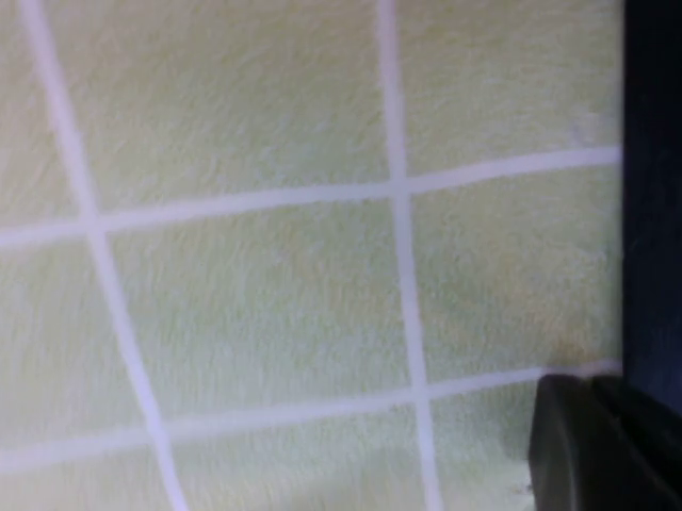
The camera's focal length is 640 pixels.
The image puts point (250, 97) at a depth of 0.10 m.
The distance from the camera to point (199, 388) is 0.11 m.
Seen from the camera, point (34, 127) lies at a depth of 0.10 m.
In this image, the depth of point (240, 211) is roughly 0.10 m.
The z-distance from the camera to point (420, 96) is 0.10 m.
Judging by eye, point (476, 346) is 0.11 m from the camera.
Taking depth into account, point (199, 388) and point (420, 96) are 0.06 m apart.
Looking through the camera, point (102, 218) is about 0.10 m away.
